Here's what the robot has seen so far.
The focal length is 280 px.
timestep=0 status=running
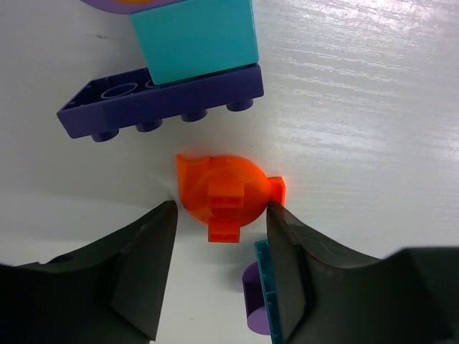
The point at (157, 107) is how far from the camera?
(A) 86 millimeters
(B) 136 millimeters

A

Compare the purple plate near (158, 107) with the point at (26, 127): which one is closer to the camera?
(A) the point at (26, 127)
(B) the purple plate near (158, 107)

B

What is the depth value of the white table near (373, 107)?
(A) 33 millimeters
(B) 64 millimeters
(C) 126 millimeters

C

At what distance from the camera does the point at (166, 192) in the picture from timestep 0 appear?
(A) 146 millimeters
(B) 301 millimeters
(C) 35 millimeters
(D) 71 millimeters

A

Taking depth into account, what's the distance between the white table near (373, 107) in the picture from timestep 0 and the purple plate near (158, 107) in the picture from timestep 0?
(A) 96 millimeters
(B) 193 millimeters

A

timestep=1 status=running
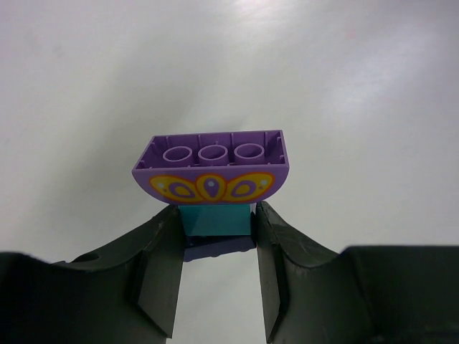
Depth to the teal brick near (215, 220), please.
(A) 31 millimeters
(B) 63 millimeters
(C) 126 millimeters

C

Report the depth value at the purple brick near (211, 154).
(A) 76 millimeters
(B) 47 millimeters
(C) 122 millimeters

C

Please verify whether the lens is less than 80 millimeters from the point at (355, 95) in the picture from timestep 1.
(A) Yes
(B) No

B

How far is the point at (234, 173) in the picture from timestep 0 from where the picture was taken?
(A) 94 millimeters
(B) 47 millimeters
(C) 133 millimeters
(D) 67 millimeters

C

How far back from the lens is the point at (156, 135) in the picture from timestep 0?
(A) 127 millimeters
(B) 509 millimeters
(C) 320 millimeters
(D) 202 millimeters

A

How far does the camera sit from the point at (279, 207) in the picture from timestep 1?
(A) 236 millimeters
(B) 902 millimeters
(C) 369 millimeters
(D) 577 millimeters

A

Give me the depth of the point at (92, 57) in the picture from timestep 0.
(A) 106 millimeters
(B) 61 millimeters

A

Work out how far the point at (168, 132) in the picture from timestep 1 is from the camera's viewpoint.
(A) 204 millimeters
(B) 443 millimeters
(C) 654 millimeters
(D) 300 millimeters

A

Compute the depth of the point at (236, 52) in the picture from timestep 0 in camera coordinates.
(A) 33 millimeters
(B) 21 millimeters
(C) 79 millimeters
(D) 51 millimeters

C

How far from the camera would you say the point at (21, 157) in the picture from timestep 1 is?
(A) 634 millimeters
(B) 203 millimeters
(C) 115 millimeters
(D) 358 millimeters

B

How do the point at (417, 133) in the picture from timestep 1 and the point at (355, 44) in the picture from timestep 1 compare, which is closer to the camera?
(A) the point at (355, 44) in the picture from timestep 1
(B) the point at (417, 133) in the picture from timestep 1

A

